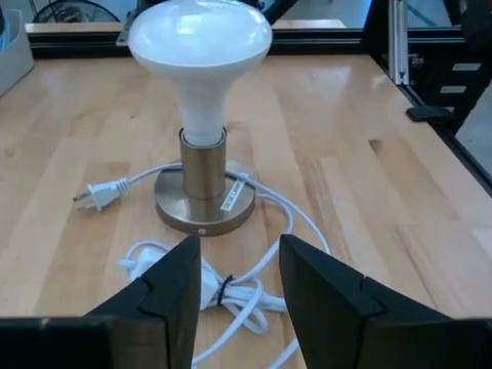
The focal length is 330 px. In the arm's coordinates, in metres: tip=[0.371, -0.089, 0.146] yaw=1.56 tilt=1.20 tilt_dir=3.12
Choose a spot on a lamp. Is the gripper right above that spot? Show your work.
Lamp: at (199, 40)
Where the gripper would land: below the picture
Gap right in the picture ≈ -0.016 m
Gap up in the picture ≈ 0.140 m
Picture right, in the arm's axes = (cos(yaw), sin(yaw)) = (cos(1.56), sin(1.56)) = (0.011, 1.000)
Picture up, in the arm's axes = (-sin(yaw), cos(yaw)) = (-1.000, 0.011)
Move = gap right × picture right + gap up × picture up = -0.016 × (0.011, 1.000) + 0.140 × (-1.000, 0.011) = (-0.140, -0.014) m
Target = tip + move = (0.371, -0.089) + (-0.140, -0.014) = (0.231, -0.103) m
Distance to move = √((-0.140)² + (-0.014)²) = 0.141 m
Lined up (within 0.02 m)? 0.141 ≥ 0.02, so no
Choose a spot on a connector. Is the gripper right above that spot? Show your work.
Connector: at (104, 193)
Where the gripper would land: below the picture
Gap right in the picture ≈ -0.108 m
Gap up in the picture ≈ 0.166 m
Picture right, in the arm's axes = (cos(yaw), sin(yaw)) = (cos(1.56), sin(1.56)) = (0.011, 1.000)
Picture up, in the arm's axes = (-sin(yaw), cos(yaw)) = (-1.000, 0.011)
Move = gap right × picture right + gap up × picture up = -0.108 × (0.011, 1.000) + 0.166 × (-1.000, 0.011) = (-0.167, -0.106) m
Target = tip + move = (0.371, -0.089) + (-0.167, -0.106) = (0.204, -0.195) m
Distance to move = √((-0.167)² + (-0.106)²) = 0.198 m
Lined up (within 0.02 m)? 0.198 ≥ 0.02, so no
